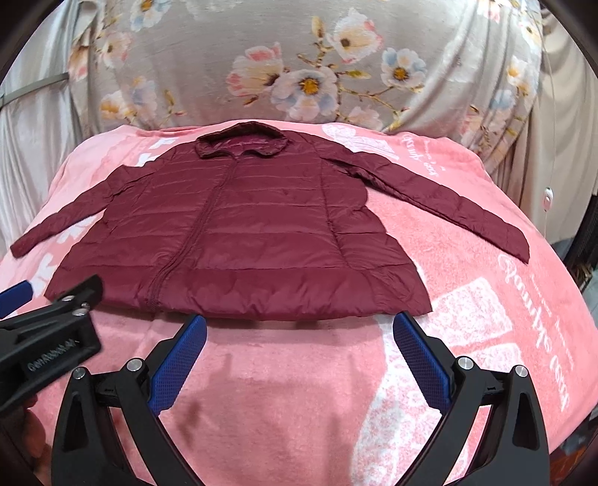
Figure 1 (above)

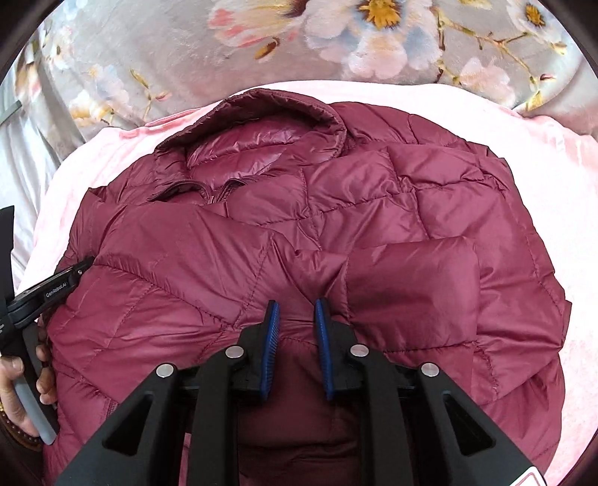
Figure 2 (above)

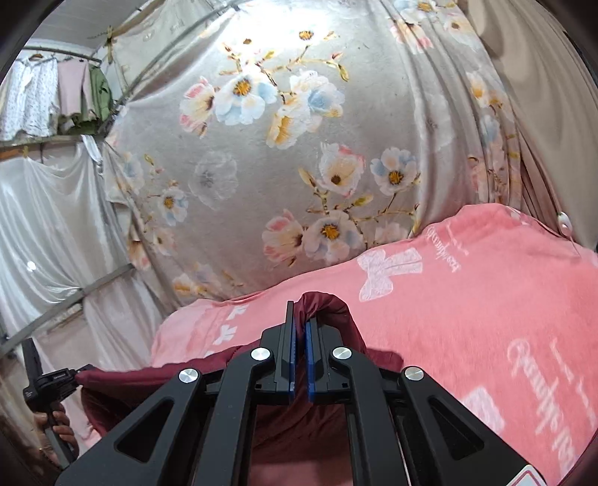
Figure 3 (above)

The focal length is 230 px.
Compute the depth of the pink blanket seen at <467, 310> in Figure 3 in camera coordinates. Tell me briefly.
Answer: Maybe 38.5 cm.
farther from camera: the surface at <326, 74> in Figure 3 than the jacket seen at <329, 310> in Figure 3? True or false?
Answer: true
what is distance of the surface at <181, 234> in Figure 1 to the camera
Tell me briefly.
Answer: Roughly 27.0 cm.
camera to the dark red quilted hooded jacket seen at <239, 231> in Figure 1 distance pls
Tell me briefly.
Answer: Somewhere near 27.8 cm.
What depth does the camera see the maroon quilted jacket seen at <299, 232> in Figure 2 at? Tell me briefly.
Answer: Roughly 13.6 cm.
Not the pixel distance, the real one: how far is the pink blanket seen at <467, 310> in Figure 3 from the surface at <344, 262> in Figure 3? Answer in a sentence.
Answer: It's about 55.5 cm.
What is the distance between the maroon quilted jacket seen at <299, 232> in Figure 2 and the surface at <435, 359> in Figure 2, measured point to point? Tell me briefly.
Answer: Straight line: 9.9 cm.
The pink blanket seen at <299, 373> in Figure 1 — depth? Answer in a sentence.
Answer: That's 17.4 cm.
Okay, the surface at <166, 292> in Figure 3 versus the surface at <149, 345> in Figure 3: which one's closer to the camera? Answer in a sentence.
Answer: That would be the surface at <149, 345> in Figure 3.
